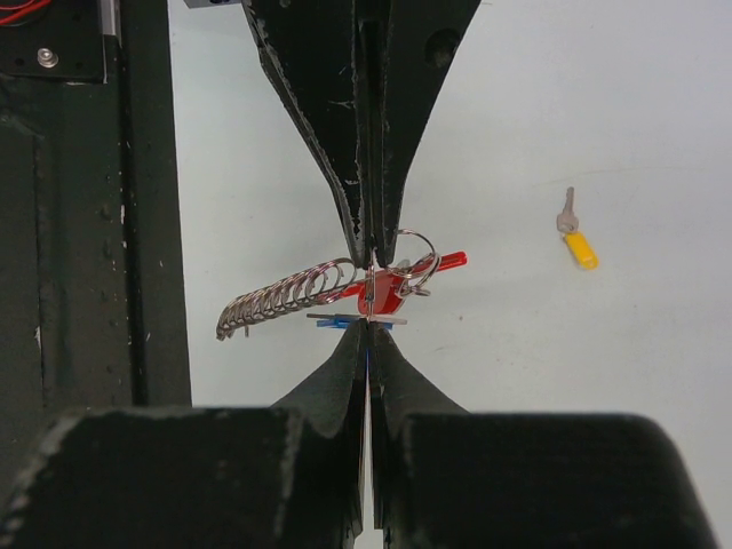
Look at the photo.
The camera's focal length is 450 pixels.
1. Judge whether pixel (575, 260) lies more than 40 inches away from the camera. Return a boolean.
False
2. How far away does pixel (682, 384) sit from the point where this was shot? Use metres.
0.503 metres
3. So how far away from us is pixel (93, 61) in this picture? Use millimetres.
354 millimetres
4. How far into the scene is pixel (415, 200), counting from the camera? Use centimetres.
43.1 centimetres
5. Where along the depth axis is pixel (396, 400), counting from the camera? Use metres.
0.081 metres
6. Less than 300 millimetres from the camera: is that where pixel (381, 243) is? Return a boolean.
True
